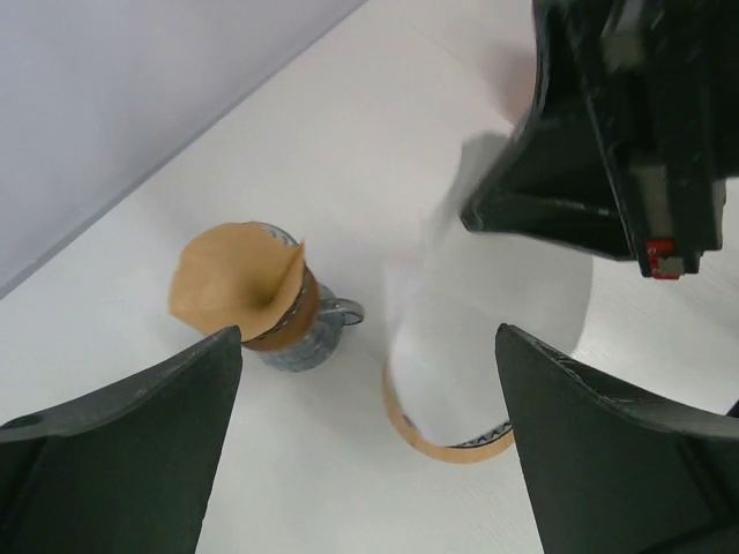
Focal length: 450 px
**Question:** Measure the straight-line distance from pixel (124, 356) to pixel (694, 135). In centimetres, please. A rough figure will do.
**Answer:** ~60 cm

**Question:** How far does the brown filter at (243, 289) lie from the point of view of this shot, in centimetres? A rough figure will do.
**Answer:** ~42 cm

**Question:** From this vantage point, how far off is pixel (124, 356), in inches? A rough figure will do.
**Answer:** ~22 in

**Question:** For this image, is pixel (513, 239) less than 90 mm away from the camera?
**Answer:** no

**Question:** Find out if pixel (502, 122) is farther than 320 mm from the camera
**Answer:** yes

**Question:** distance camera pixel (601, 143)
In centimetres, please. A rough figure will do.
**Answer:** ~13 cm

